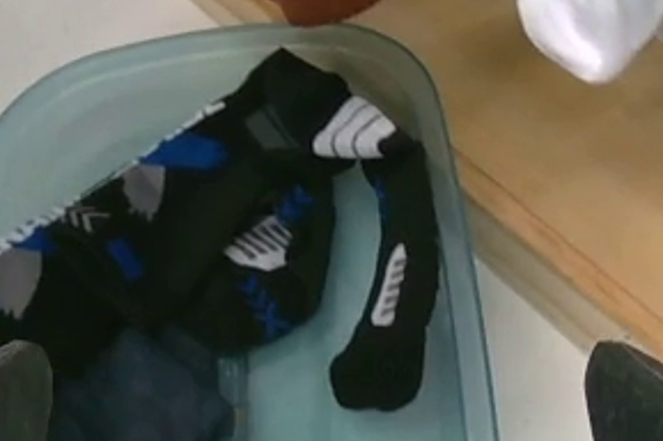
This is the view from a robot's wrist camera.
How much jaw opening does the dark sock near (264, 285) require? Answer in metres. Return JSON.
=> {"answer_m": 0.057}
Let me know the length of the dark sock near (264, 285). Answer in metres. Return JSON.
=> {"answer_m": 0.105}
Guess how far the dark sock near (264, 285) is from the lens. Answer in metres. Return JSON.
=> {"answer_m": 0.479}
